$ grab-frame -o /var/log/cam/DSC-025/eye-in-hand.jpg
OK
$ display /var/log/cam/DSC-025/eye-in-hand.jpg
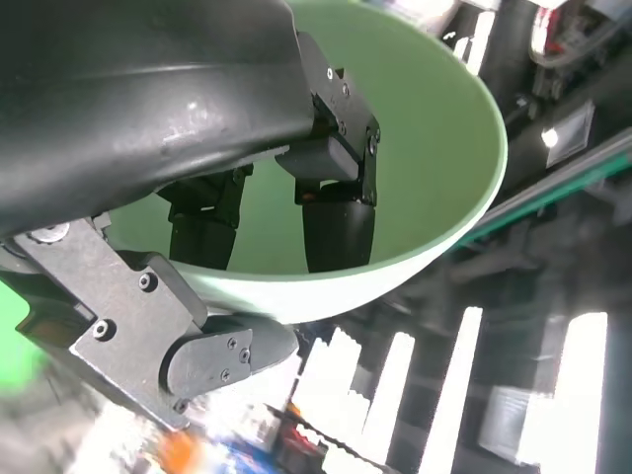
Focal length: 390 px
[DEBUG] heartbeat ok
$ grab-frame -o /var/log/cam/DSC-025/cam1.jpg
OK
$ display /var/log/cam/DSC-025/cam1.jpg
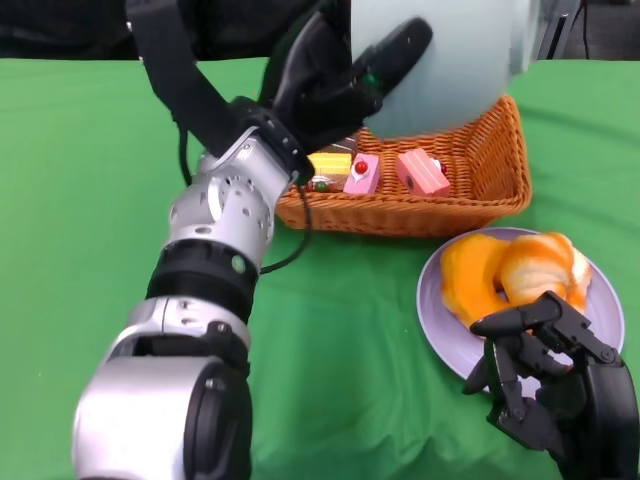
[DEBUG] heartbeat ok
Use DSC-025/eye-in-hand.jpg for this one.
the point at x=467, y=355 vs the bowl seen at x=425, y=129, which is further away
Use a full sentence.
Out of the point at x=467, y=355 and the bowl seen at x=425, y=129, the one further from the camera is the point at x=467, y=355.
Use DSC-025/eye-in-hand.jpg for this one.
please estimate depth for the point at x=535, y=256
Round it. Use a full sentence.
As far as I can tell, the point at x=535, y=256 is 3.6 meters from the camera.
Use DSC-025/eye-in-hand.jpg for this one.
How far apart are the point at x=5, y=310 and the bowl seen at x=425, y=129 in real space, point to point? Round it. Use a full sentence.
The bowl seen at x=425, y=129 lies at a distance from the point at x=5, y=310 of about 0.6 meters.
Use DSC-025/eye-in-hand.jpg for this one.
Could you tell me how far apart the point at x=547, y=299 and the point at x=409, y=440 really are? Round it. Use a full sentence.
The point at x=547, y=299 and the point at x=409, y=440 sit about 2.2 meters from each other.
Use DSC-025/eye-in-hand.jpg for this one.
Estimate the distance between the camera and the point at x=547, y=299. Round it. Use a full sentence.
The camera sees the point at x=547, y=299 at a depth of 3.3 meters.
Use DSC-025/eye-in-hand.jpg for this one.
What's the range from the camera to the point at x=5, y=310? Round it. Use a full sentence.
The picture puts the point at x=5, y=310 at a depth of 0.5 meters.
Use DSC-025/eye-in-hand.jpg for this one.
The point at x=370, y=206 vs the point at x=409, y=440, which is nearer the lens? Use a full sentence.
In the comparison between the point at x=370, y=206 and the point at x=409, y=440, the closer to the camera is the point at x=370, y=206.
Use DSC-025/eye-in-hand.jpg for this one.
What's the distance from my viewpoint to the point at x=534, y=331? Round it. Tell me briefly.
The depth of the point at x=534, y=331 is 3.3 meters.
